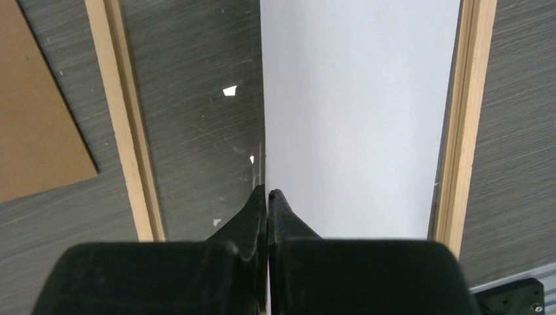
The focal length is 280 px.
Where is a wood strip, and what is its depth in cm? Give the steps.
Pixel: (126, 125)
Opposite edges: (112, 123), (142, 116)
Size in pixels = sqrt((142 - 112)**2 + (123 - 116)**2) = 31 px
Actual size ~ 2.5 cm
Depth = focal length * actual size / size in pixels = 280 * 2.5 / 31 = 22.6 cm
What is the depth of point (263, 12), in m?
0.241
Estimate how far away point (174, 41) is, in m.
0.246
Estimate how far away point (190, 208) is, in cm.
29.2
